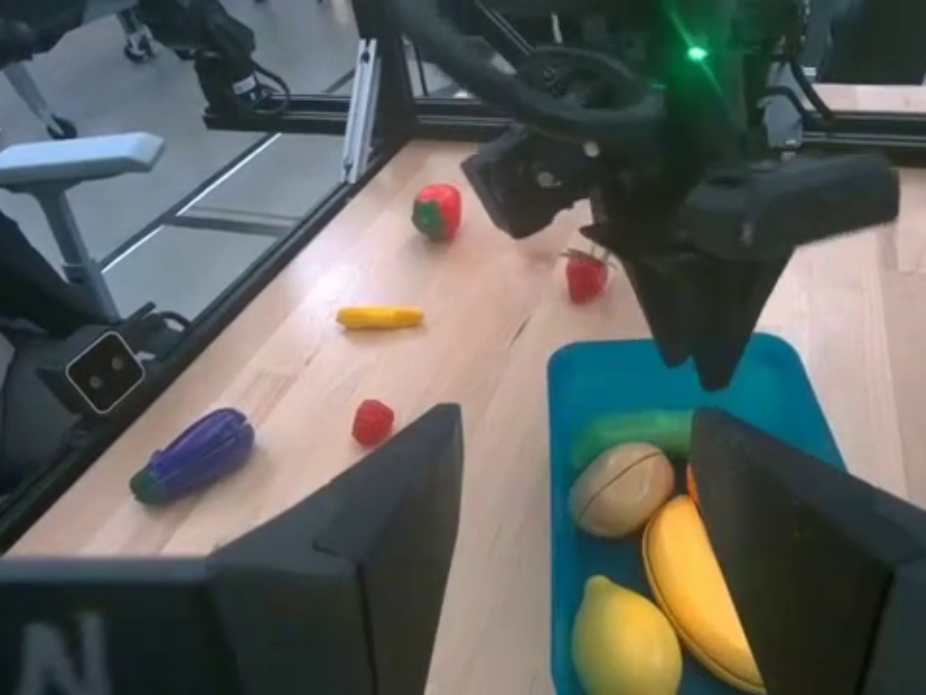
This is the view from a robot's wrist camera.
the produce at x=626, y=649 from fingertips, gripper axes (millimetres; use signs: + is right and up and forward): (35, -144, 95)
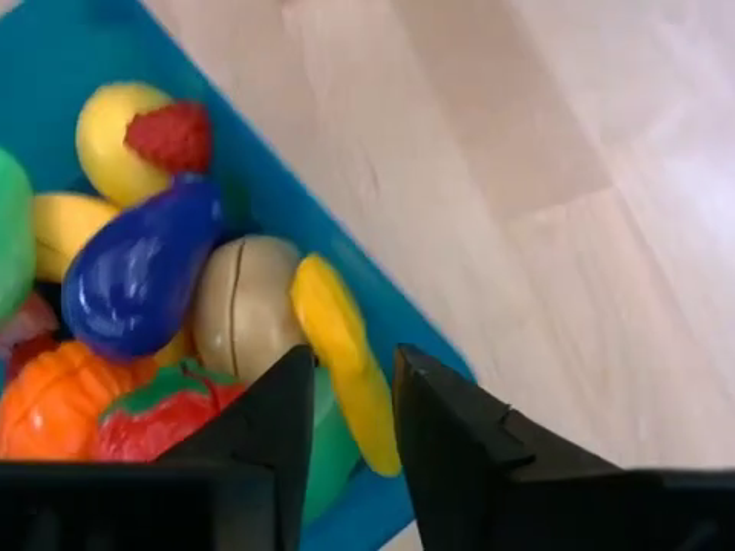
the orange pumpkin at x=69, y=383 from fingertips, gripper axes (millimetres; use signs: + is right and up and forward): (-75, -15, 18)
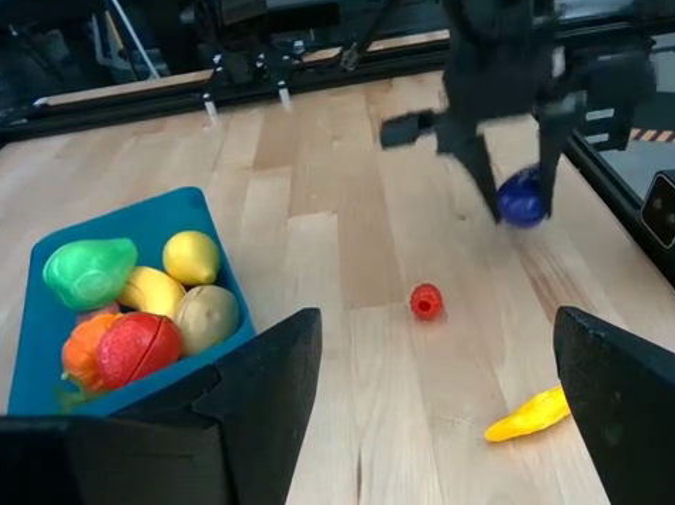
the yellow pepper at x=543, y=411 from fingertips, gripper axes (millimetres; use signs: + is right and up and forward): (73, -107, 106)
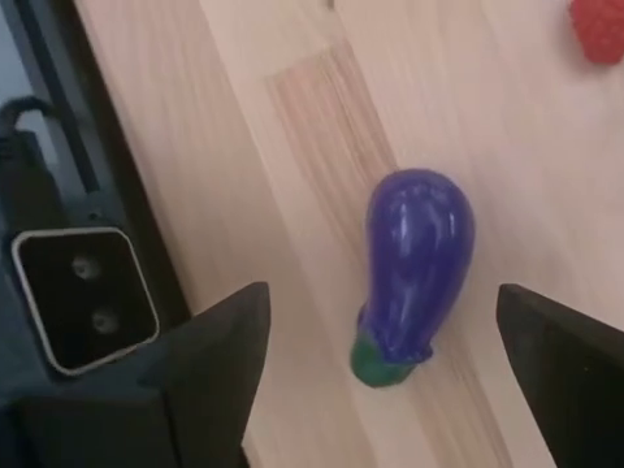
the red strawberry from fingertips, gripper axes (millimetres; count right and up and forward as positive): (68, 71, 48)
